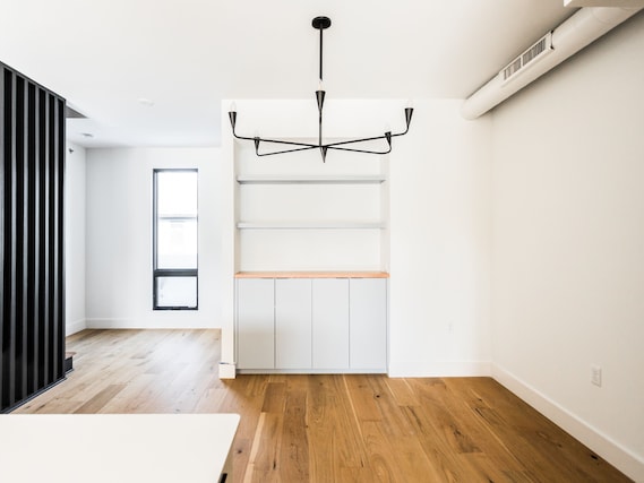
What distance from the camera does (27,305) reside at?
2.70 metres

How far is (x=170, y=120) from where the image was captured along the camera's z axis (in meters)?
3.98

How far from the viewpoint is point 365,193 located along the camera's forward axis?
395 cm

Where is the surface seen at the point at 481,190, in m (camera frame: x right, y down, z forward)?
(1.54, -0.49, 3.47)

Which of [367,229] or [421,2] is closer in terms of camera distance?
[421,2]

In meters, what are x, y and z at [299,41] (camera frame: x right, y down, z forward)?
(-0.15, -1.36, 2.43)

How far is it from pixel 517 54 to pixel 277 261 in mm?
2790

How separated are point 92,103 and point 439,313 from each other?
3.94 metres

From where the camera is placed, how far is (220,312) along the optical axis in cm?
521

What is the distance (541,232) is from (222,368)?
9.78ft

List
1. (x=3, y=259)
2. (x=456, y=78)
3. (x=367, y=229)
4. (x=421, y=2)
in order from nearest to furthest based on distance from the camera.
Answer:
(x=421, y=2) < (x=3, y=259) < (x=456, y=78) < (x=367, y=229)

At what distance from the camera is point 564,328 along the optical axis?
2496mm

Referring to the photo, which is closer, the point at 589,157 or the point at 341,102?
the point at 589,157

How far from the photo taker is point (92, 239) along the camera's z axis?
5.18 metres

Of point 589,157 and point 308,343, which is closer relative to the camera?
point 589,157

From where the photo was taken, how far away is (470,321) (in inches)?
136

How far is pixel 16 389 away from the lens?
264 cm

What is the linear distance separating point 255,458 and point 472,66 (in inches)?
124

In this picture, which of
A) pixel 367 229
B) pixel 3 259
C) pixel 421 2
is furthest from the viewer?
pixel 367 229

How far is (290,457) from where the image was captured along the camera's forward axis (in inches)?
83.7

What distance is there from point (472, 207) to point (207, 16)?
271 centimetres

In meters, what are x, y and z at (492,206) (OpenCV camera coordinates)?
(1.64, -0.34, 3.46)

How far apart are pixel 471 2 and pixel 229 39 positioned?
1512 millimetres
